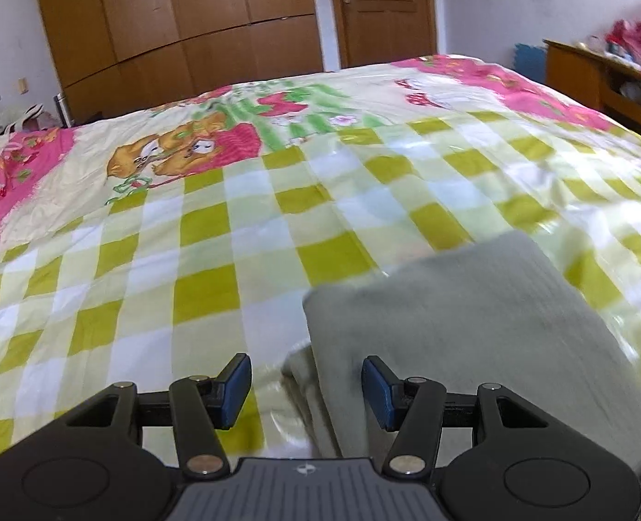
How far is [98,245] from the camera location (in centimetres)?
36.1

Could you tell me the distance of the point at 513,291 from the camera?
8.25 inches

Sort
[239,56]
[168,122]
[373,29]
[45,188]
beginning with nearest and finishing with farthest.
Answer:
[45,188]
[168,122]
[239,56]
[373,29]

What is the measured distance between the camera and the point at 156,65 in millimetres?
1713

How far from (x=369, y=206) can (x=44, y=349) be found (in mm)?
354

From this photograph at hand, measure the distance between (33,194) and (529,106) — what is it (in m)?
1.114

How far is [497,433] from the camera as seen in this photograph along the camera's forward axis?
0.064 metres

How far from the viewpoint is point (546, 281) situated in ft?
0.698

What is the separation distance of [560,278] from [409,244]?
13.4 cm

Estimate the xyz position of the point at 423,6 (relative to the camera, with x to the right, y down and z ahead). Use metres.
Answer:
(0.920, -2.230, 2.315)

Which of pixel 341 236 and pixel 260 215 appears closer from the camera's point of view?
pixel 341 236

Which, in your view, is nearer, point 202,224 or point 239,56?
point 202,224

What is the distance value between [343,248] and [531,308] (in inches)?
6.39

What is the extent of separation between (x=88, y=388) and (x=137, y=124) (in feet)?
2.868

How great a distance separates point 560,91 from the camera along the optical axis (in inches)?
46.67

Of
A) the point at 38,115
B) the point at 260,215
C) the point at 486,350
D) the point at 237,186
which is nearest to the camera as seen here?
the point at 486,350

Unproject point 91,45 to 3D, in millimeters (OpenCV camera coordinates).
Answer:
(-1394, -1375, 1483)

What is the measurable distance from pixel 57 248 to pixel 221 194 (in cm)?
24.1

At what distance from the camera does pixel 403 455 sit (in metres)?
0.061

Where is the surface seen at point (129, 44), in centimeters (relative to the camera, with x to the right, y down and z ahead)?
(-113.9, -135.1, 157.6)

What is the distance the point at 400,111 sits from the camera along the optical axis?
1.809 ft

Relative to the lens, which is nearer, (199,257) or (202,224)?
(199,257)

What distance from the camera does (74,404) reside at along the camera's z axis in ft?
0.638
